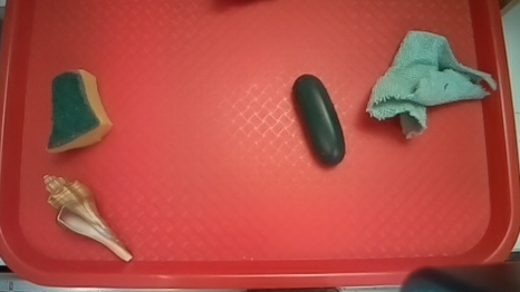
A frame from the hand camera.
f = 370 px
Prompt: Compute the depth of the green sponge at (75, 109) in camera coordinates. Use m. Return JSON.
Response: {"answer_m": 0.294}

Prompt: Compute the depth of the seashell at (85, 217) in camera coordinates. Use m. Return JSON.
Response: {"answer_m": 0.290}

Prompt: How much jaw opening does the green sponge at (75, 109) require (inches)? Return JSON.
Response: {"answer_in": 1.7}

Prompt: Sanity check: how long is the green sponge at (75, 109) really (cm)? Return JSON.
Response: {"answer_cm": 6.4}

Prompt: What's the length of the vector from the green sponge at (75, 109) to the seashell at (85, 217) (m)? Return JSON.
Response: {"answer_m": 0.088}

